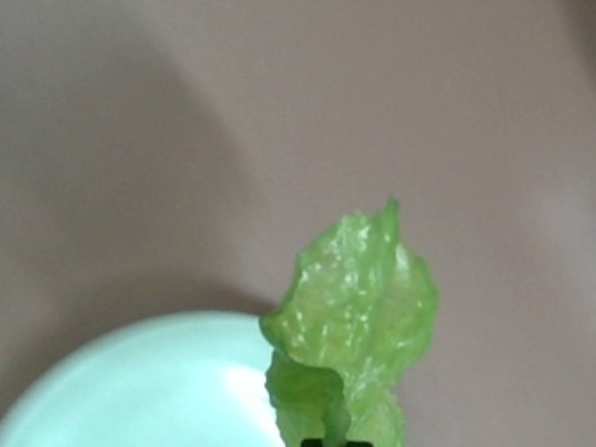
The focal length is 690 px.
please estimate depth for the surface at (176, 220)
Answer:
roughly 336 millimeters
Compare the lettuce at (352, 329) with the surface at (502, 36): which one is closer to the camera?
Answer:
the lettuce at (352, 329)
For the surface at (135, 55) and the surface at (515, 337), which is farther from the camera?
Answer:
the surface at (515, 337)
Distance of the lettuce at (352, 329) relative to the surface at (135, 55)?
Answer:
roughly 206 millimeters
what is distance of the surface at (346, 355) to the camera
Answer:
roughly 167 millimeters
